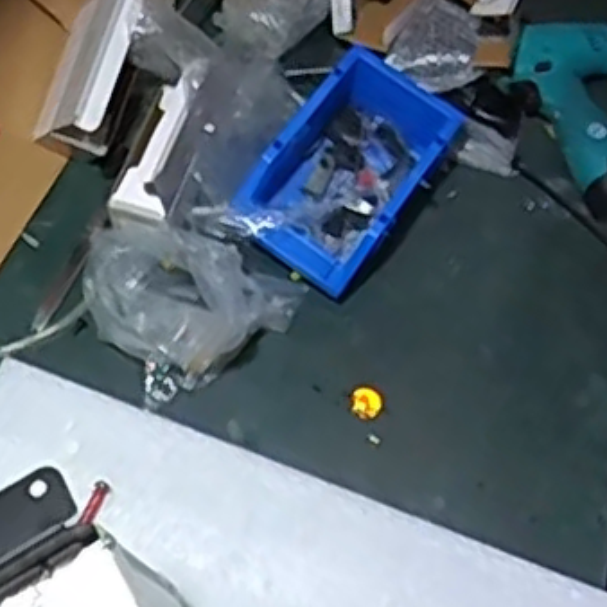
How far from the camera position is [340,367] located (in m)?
0.83

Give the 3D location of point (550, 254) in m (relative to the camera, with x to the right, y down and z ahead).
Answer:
(0.213, -0.043, 0.881)

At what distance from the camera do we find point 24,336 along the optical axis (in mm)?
841

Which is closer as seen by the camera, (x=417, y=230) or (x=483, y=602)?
(x=483, y=602)

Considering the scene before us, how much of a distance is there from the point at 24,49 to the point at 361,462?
0.46 meters

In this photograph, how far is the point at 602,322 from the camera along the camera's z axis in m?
0.85

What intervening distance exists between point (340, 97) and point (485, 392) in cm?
28.1

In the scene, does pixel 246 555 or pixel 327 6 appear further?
pixel 327 6

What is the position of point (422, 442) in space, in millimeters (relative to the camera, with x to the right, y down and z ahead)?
(92, 105, 802)

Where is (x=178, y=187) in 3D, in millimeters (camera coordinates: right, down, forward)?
(-99, -92, 807)

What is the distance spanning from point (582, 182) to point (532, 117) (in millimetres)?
80

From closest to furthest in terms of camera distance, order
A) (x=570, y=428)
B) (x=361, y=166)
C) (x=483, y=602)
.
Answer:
1. (x=483, y=602)
2. (x=570, y=428)
3. (x=361, y=166)

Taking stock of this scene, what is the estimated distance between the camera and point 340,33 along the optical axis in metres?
0.92

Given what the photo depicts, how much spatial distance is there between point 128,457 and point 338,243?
24.4cm

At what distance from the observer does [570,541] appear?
761 millimetres

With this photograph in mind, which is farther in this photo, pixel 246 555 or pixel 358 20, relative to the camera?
pixel 358 20

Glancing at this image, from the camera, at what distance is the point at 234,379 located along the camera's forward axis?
0.82 m

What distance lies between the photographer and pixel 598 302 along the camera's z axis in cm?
86.1

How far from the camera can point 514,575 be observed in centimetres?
74.8

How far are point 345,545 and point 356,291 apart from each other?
0.20 meters

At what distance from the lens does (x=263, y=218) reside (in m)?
0.80

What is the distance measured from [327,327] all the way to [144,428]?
16.5 cm

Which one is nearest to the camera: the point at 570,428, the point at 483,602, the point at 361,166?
the point at 483,602
